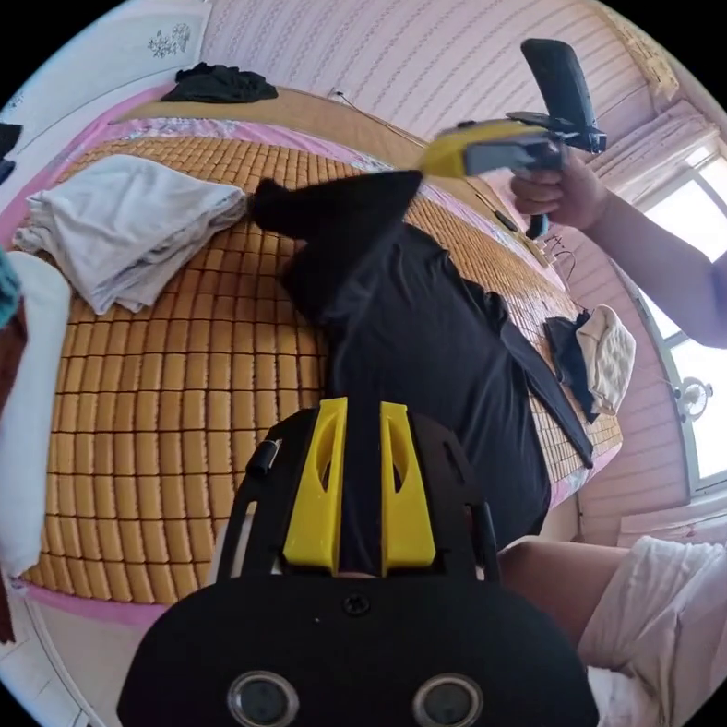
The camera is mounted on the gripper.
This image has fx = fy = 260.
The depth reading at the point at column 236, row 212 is 34.5 centimetres.
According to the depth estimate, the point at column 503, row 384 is 49.2 centimetres from the camera.
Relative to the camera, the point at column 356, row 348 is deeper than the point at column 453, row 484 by 27.0 centimetres.
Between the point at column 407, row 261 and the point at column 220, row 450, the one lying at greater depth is the point at column 407, row 261.
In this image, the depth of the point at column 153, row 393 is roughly 21.8 centimetres.
